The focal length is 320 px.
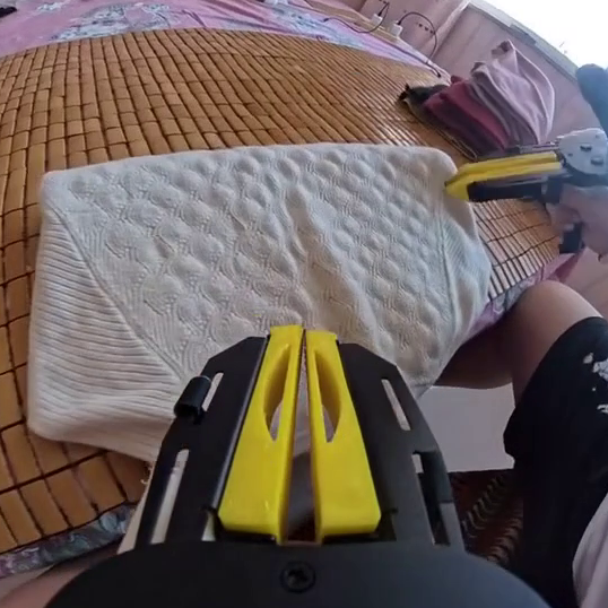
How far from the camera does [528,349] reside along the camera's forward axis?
362mm

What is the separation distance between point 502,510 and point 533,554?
0.251 feet

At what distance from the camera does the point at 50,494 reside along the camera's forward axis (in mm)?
134

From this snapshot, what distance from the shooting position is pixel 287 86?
462mm

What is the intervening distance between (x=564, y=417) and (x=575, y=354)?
8.1 centimetres

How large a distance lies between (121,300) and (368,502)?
0.602 feet

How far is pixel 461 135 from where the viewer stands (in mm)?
535

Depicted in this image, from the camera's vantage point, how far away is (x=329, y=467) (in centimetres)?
6.8

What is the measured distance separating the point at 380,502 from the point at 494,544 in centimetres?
31.0

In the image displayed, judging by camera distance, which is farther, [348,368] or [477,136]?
[477,136]

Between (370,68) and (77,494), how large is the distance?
3.020ft

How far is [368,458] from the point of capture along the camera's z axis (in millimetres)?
70

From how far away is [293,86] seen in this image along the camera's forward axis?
47.0 centimetres

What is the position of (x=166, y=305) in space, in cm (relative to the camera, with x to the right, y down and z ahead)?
(-8.8, 0.0, 19.4)

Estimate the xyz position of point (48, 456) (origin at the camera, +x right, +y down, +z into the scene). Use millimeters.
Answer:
(-158, 89, 143)

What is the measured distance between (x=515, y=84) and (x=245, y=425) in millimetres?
814

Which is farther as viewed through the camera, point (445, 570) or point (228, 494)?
point (228, 494)

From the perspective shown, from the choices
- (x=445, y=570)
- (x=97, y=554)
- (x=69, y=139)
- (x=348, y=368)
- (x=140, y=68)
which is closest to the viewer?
(x=445, y=570)

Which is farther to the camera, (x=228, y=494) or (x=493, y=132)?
(x=493, y=132)

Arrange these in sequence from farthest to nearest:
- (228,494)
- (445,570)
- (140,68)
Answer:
1. (140,68)
2. (228,494)
3. (445,570)

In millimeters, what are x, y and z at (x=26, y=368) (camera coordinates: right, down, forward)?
(-183, 39, 160)

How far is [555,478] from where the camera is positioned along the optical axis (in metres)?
0.228

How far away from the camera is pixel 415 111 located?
56.9 cm
